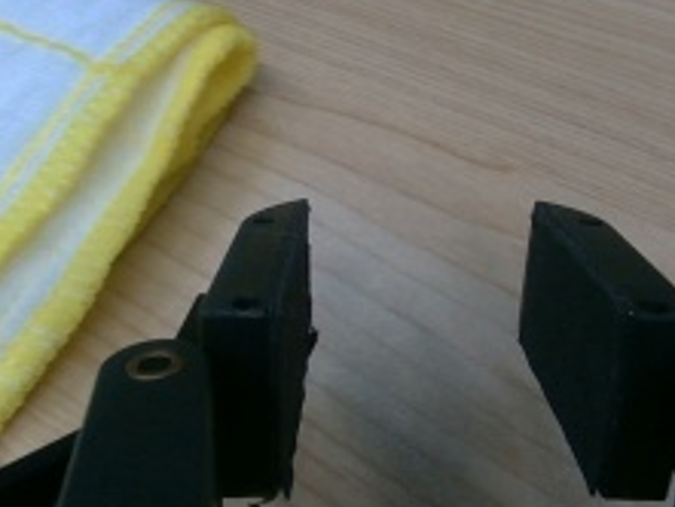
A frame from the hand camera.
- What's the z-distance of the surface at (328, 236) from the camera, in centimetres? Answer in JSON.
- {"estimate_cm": 13.9}
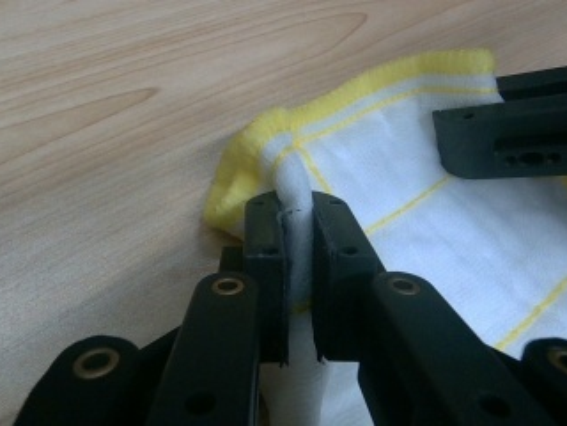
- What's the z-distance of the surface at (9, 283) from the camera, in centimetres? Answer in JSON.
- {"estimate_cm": 8.9}
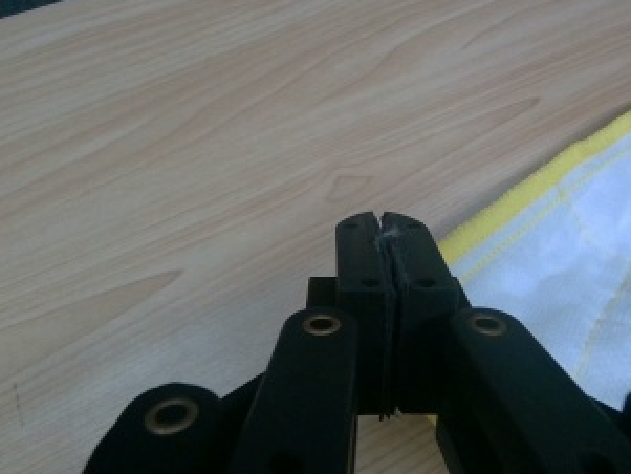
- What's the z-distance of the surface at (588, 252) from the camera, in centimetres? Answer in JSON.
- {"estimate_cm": 16.2}
